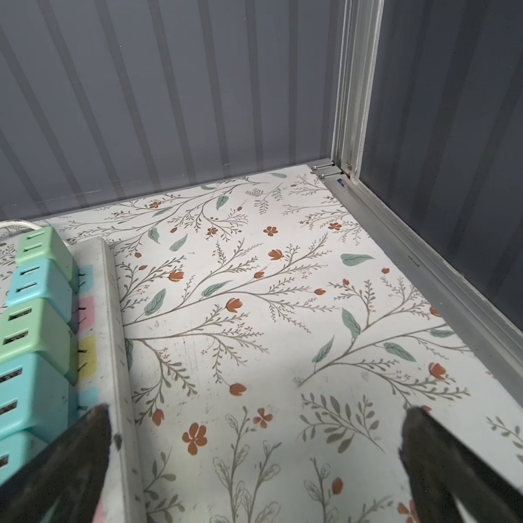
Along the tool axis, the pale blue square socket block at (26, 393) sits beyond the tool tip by 38 mm.
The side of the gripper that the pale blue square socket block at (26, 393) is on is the left.
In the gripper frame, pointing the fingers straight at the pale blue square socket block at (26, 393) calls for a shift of 110 mm left and 33 mm down.
